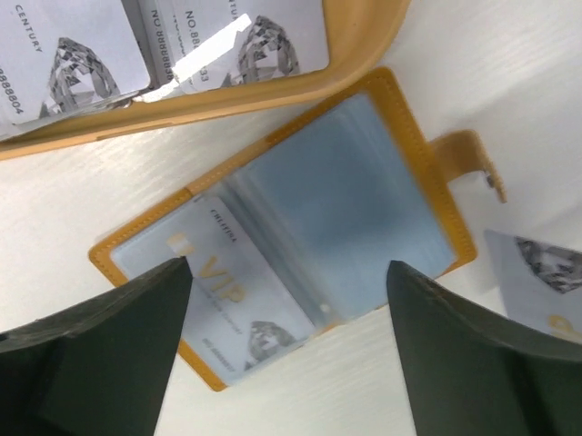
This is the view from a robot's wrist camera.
How far is the single held card near x=579, y=291 from me, looking through this camera? Use meters.

It's 0.117 m away.

Measure the straight-line distance from the point at x=103, y=346 to the single held card near x=579, y=291. Use meters.

Somewhere around 0.133 m.

What depth would a depth sensor at the camera report for the VIP card near x=243, y=304? Use meters.

It's roughly 0.194 m from the lens.

depth from camera for the point at x=215, y=96
Use meters.

Roughly 0.158 m from the viewpoint.

How far off is the point at x=496, y=382 from whoever took this picture? Use meters.

Estimated at 0.064 m.

What's the camera depth reading for the point at x=301, y=63? Use meters.

About 0.154 m.

Can you tell how much farther the camera is from the point at x=154, y=301 than from the point at x=103, y=346? Use meters.

About 0.028 m.

